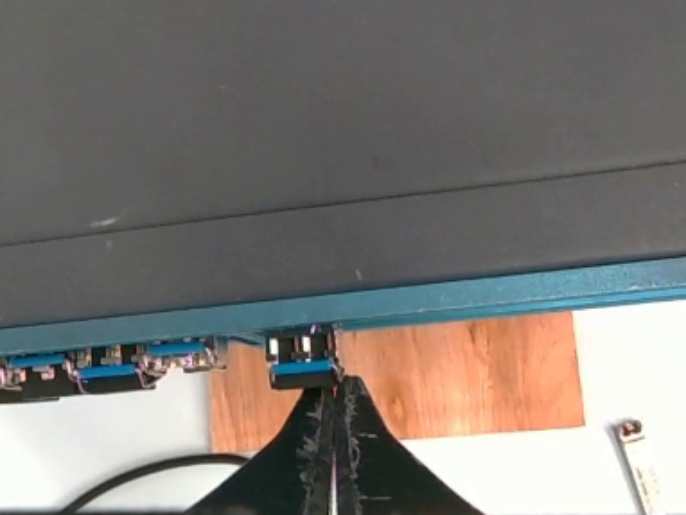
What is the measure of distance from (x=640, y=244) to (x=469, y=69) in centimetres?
4.3

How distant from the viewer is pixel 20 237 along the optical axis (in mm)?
135

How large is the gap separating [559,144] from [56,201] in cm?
9.4

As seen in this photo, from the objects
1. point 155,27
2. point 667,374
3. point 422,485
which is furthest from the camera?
point 667,374

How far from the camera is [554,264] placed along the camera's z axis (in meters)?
0.12

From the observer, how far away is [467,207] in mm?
123

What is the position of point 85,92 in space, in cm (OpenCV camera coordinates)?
(-5.0, -3.2, 13.8)

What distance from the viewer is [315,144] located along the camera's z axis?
0.13m

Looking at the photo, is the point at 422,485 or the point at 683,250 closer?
the point at 422,485

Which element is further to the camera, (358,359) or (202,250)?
(358,359)

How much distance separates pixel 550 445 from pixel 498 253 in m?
0.32

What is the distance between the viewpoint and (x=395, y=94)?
0.423 ft

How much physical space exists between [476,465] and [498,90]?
1.073ft

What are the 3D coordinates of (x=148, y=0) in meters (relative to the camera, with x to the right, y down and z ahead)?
(-0.038, -0.050, 0.140)

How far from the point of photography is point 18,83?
14.0 centimetres

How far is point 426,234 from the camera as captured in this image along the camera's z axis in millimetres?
123

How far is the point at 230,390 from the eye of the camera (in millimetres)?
422

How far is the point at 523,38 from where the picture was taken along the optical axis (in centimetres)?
12.7

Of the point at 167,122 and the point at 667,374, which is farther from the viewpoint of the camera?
the point at 667,374

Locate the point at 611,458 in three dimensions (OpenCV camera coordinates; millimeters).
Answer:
(159, 119, 406)

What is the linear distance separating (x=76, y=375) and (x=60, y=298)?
0.057ft

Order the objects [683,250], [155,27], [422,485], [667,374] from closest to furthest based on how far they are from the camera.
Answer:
1. [422,485]
2. [683,250]
3. [155,27]
4. [667,374]
